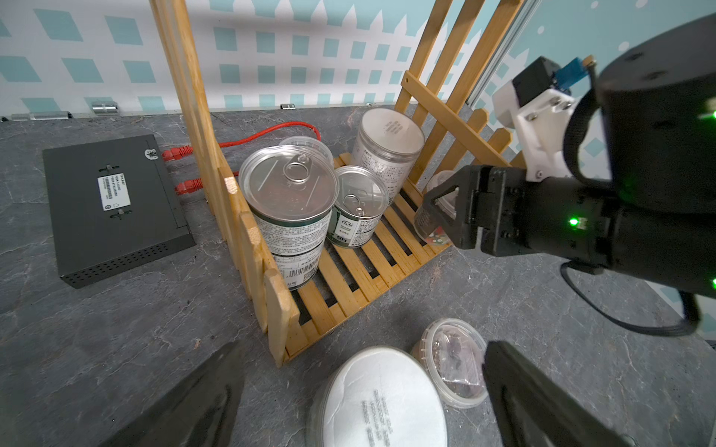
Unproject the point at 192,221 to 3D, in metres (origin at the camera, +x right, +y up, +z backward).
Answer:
(-0.201, -0.005, -0.298)

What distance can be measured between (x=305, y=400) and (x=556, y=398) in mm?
229

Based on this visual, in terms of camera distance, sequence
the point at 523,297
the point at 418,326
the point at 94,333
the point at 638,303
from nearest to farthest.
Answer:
the point at 94,333
the point at 418,326
the point at 523,297
the point at 638,303

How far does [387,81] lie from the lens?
1.970ft

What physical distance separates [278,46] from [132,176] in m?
0.298

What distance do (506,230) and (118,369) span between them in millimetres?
337

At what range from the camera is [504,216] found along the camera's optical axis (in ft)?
0.640

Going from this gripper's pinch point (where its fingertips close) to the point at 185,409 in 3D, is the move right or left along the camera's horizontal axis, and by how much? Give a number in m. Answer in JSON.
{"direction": "left", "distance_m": 0.051}

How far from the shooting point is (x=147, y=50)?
1.145 ft

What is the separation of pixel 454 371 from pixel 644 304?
1.537 feet

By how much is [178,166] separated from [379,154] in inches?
10.56

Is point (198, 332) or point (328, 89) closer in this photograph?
point (198, 332)

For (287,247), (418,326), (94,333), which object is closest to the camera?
(287,247)

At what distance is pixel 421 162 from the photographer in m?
0.402

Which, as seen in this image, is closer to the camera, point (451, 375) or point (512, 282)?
point (451, 375)

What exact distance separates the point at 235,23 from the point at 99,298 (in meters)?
0.378

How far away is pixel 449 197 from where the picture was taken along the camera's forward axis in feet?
0.883

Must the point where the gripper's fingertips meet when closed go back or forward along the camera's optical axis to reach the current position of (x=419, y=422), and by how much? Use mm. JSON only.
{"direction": "forward", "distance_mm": 67}

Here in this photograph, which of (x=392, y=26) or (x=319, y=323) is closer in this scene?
(x=319, y=323)

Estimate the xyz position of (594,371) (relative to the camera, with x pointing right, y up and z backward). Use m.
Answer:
(0.314, -0.197, -0.336)

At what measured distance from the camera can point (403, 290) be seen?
0.326 metres

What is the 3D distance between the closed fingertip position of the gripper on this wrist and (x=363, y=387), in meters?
0.089

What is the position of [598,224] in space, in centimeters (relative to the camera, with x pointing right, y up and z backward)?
(15.0, -0.5, -15.8)

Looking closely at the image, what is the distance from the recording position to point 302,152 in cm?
21.4

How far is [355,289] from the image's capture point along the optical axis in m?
0.297

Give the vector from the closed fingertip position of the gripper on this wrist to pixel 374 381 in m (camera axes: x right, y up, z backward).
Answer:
(0.008, -0.054, -0.073)

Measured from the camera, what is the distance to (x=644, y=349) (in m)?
0.385
